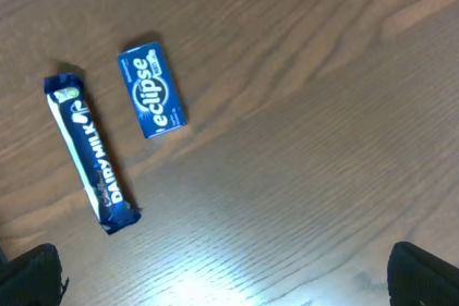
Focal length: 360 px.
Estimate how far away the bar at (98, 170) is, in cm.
31.4
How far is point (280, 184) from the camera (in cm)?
33.0
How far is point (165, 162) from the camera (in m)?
0.331
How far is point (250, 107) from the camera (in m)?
0.327
